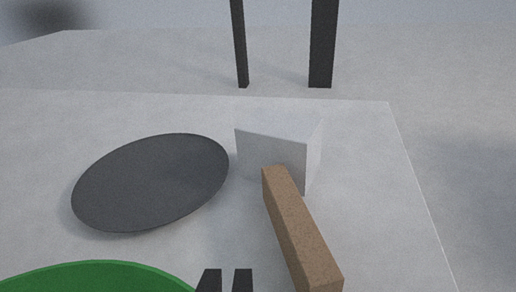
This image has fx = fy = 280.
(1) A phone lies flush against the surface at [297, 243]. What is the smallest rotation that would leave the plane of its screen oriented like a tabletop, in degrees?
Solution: 1°
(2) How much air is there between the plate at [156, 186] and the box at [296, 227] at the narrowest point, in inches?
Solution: 1.5 inches
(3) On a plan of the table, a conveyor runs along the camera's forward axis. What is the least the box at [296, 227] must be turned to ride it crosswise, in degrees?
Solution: 77°
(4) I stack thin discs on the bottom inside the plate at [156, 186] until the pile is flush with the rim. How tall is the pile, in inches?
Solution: 0.4 inches
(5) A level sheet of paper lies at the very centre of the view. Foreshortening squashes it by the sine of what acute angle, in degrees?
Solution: 33°
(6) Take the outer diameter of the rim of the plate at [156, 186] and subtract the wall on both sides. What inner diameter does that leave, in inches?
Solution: 5.8 inches
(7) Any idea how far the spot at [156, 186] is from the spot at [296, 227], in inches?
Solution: 6.2 inches
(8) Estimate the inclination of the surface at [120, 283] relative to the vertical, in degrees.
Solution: 22°
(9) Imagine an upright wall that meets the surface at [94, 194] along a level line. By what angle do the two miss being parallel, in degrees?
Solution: 76°
